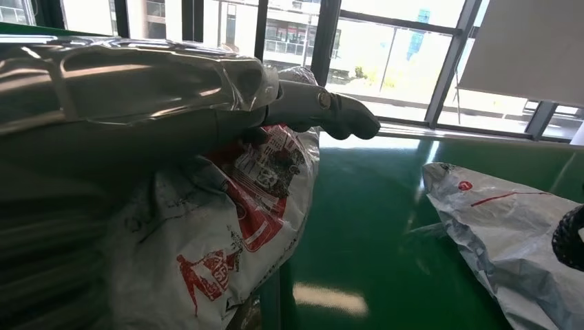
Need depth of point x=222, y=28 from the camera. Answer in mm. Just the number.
2141

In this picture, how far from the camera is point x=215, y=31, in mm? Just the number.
2151

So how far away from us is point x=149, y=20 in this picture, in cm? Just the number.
207

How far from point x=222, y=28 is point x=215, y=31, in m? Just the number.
0.06

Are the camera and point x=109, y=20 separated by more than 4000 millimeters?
no

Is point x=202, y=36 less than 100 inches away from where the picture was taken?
yes

